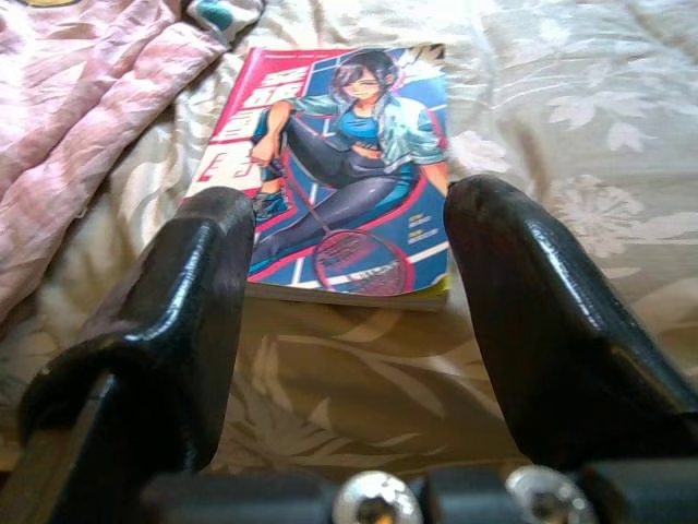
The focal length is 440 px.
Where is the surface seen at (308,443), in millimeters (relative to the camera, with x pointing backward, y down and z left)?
(-260, 111, 23)

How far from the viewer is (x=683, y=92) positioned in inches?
12.26

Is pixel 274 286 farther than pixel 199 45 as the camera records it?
No

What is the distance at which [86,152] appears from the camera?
0.852 feet

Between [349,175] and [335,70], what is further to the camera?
[335,70]

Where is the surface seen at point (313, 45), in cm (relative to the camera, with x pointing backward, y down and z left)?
(-35.9, -17.7, 2.7)

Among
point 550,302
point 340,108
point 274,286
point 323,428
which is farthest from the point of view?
point 340,108

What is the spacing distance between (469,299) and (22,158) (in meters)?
0.278

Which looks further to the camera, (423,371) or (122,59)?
(122,59)

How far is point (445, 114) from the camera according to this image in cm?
28.1

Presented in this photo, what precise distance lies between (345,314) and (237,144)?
5.21 inches

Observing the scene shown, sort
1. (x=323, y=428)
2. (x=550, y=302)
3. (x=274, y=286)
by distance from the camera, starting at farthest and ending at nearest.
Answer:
(x=323, y=428) → (x=274, y=286) → (x=550, y=302)

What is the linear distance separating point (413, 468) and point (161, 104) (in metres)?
0.294

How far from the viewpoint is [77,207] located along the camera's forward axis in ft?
0.806

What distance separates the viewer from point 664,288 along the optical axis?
0.220 metres

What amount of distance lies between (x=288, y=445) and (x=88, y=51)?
0.310 meters

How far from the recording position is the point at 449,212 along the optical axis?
103 mm

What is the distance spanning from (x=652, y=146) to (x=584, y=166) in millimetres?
53

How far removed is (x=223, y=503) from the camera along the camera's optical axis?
47 mm

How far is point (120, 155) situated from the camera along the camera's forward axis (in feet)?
0.893

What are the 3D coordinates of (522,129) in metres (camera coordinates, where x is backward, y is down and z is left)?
(-0.290, -0.087, -0.120)

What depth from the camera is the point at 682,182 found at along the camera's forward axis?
10.09 inches

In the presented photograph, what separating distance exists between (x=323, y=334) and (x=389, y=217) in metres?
0.071
